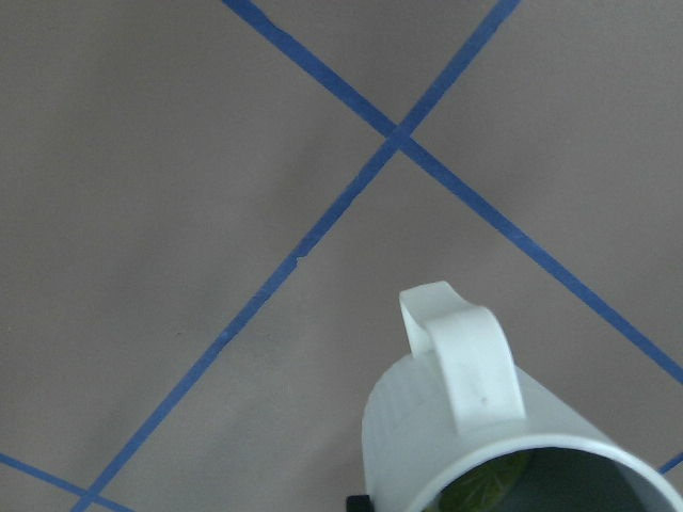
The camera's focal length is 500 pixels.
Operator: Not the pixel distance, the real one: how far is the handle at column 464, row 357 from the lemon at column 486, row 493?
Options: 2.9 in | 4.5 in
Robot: 2.9 in
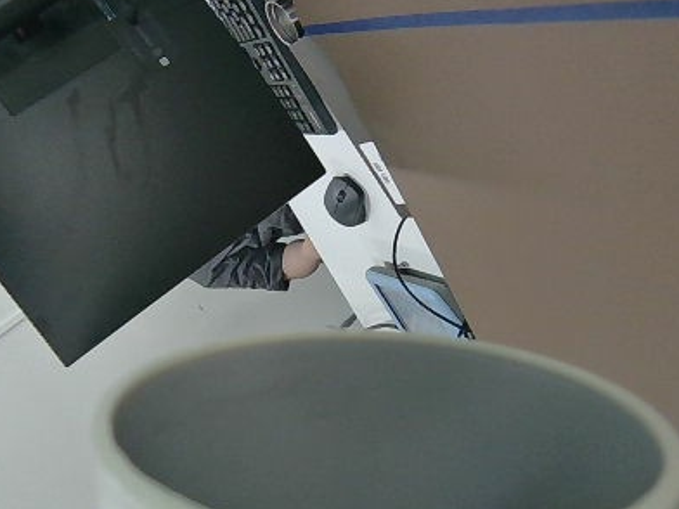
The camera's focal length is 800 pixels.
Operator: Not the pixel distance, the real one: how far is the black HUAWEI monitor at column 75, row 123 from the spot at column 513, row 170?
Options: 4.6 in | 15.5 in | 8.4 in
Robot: 15.5 in
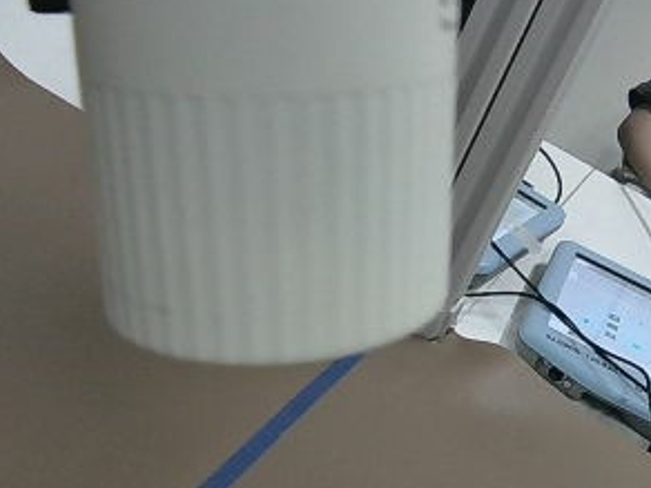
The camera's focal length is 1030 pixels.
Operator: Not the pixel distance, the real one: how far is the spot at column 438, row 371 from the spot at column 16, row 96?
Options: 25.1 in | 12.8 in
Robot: 12.8 in
